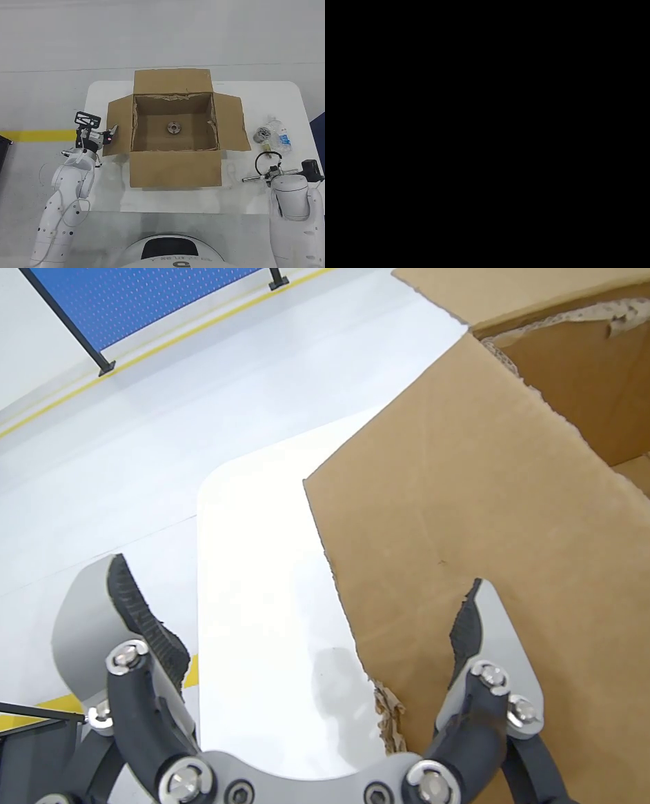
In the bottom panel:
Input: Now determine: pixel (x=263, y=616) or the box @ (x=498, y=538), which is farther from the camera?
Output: pixel (x=263, y=616)
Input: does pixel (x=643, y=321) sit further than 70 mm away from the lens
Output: Yes
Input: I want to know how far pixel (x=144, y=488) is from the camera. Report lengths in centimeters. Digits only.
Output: 154.1
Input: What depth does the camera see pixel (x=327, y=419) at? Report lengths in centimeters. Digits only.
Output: 146.7
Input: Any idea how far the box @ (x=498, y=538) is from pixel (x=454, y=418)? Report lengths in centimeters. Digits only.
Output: 6.6
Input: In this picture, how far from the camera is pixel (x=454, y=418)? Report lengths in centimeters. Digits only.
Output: 16.1
